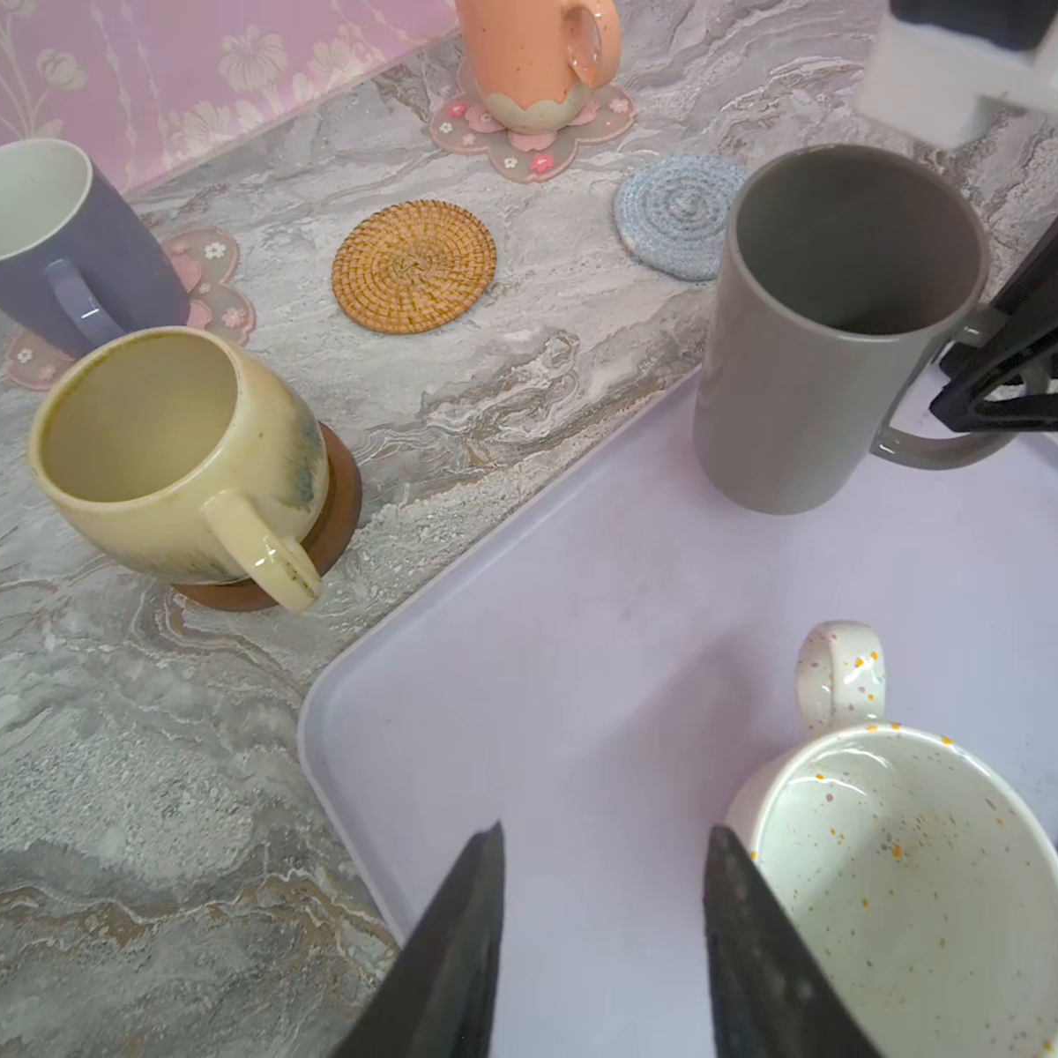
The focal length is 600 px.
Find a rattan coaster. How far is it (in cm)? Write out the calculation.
Position in the image: (419, 258)
Edges: (335, 295), (491, 238)
Size in pixels = sqrt((491 - 335)^2 + (295 - 238)^2) = 166 px
Real size ≈ 10.8 cm
Depth = focal length * real size / size in pixels = 600 * 10.8 / 166 = 39.0 cm
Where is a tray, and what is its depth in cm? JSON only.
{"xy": [566, 696], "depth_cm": 28.2}
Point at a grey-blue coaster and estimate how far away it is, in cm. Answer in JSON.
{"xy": [677, 196], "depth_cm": 40.6}
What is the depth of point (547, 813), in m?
0.262
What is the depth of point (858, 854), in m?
0.246
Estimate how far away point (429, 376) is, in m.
0.362
